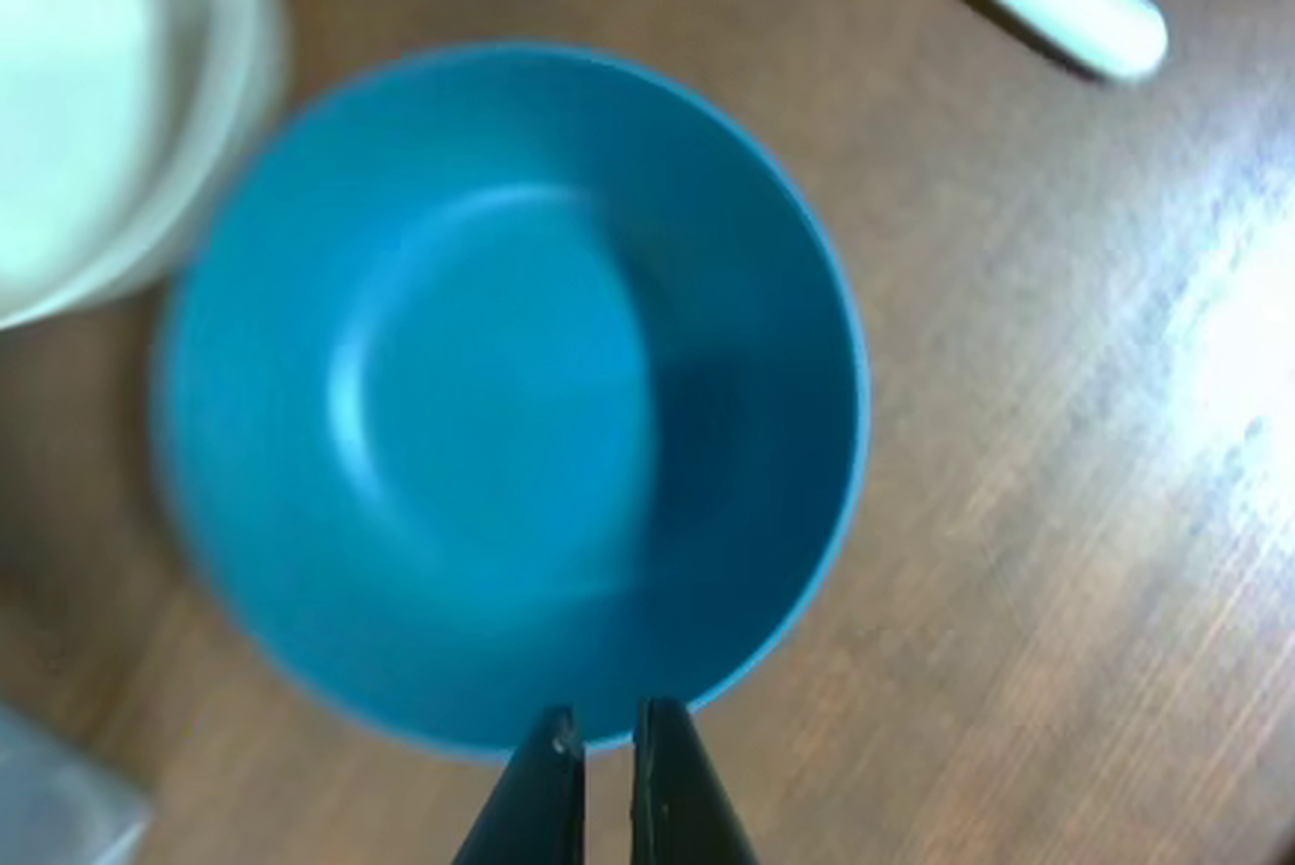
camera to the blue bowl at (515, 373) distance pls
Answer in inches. 11.4 inches.
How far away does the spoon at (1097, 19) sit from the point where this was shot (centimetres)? 26.4 centimetres.
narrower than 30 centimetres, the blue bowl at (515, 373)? Yes.
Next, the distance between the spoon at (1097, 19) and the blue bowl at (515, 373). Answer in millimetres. 190 millimetres.
